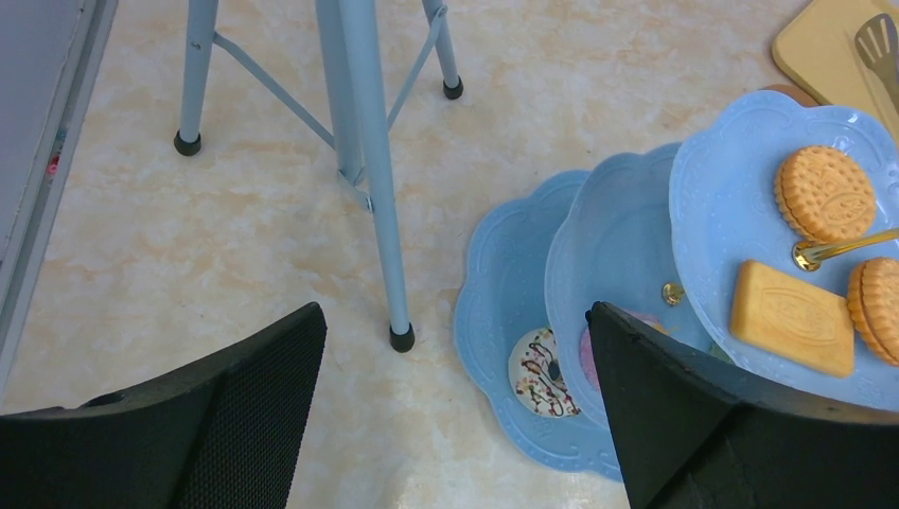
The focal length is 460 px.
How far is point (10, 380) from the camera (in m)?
0.318
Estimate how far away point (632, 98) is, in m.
0.489
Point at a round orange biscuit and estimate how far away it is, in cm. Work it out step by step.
Pixel: (822, 185)
Edges: (815, 146), (834, 241)
Size in pixels = sqrt((834 - 815)**2 + (241 - 146)**2) = 97 px
Actual size ~ 4.6 cm
Depth = focal length * actual size / size in pixels = 460 * 4.6 / 97 = 21.8 cm
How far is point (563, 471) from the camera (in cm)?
35.7
